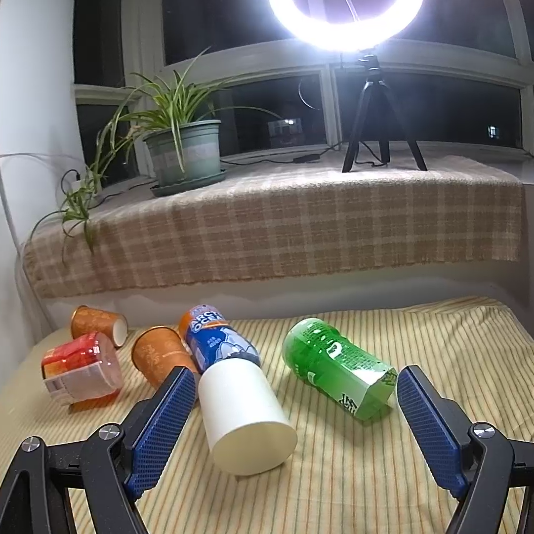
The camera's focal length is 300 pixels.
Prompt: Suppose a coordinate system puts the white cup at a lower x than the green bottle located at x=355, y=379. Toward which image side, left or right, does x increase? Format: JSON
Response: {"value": "right"}

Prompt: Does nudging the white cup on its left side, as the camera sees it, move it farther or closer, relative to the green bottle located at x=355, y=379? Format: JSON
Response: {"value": "closer"}

